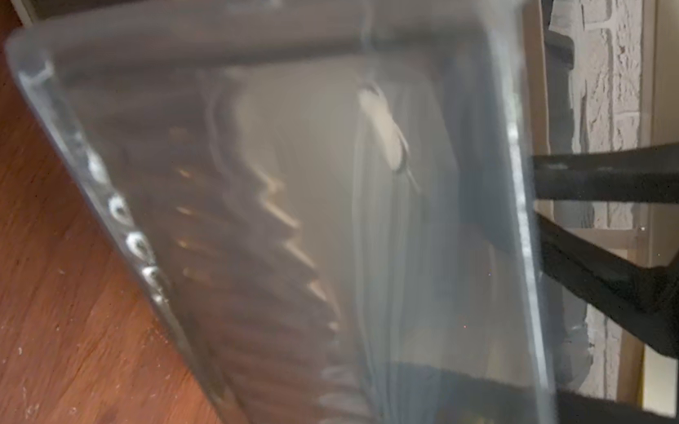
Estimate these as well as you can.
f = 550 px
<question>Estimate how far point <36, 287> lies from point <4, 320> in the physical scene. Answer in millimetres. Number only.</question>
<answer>16</answer>
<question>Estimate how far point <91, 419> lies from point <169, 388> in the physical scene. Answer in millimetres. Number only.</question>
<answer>42</answer>
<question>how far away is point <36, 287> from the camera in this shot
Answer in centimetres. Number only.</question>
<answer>23.6</answer>
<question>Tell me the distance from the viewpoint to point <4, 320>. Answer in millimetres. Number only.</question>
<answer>225</answer>
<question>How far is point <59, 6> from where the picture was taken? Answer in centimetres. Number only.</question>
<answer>23.2</answer>
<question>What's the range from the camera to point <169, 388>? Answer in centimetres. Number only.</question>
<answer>28.8</answer>
